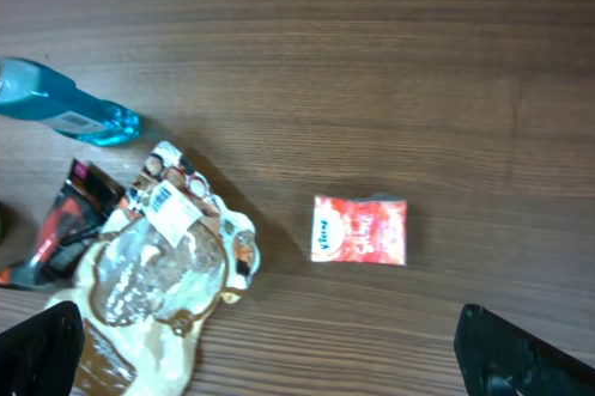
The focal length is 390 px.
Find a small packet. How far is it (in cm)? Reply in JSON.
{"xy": [359, 226], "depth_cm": 30.1}
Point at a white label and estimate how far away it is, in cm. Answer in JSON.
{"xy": [172, 214], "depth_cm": 32.8}
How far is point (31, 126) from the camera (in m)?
0.401
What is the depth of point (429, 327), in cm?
31.7
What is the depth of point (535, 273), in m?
0.308
